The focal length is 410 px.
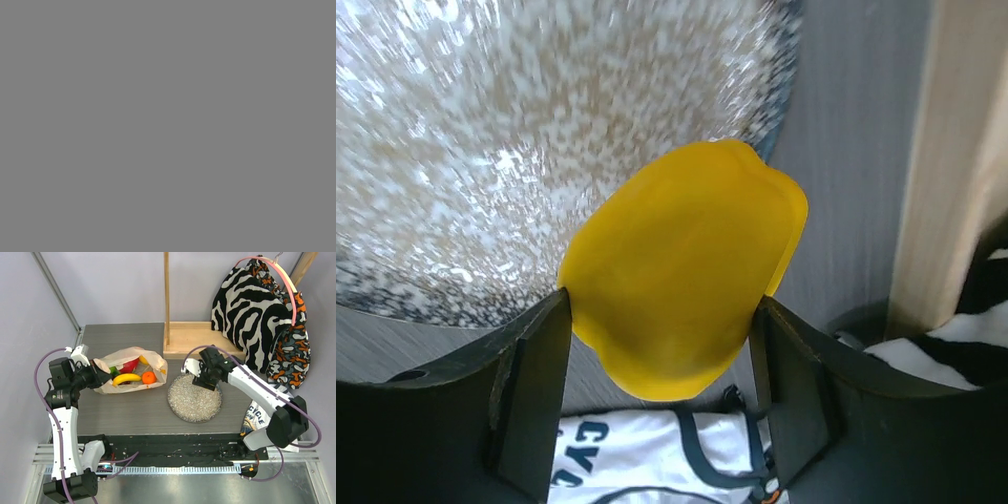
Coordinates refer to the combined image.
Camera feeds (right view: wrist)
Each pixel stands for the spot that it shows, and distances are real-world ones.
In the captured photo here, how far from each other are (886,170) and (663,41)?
0.191m

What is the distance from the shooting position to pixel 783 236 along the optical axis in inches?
5.51

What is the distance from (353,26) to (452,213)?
0.083 m

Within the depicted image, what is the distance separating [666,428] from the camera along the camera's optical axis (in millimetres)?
355

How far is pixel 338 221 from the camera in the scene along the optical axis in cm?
18.7

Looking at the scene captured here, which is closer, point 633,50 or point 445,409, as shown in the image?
point 445,409

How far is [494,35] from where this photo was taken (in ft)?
0.550

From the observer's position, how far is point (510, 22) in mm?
167

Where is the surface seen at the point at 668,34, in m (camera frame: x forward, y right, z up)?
(0.188, -0.002, 0.100)

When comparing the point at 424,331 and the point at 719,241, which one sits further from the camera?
the point at 424,331

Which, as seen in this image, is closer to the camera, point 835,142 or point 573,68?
point 573,68

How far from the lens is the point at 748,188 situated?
5.29 inches

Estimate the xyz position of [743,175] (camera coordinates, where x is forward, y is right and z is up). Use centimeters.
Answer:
(13.6, 2.3, 2.5)

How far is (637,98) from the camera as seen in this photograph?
0.659ft

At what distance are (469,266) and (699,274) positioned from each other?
0.148 m

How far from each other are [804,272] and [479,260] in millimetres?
234

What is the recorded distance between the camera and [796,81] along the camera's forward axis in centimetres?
23.0
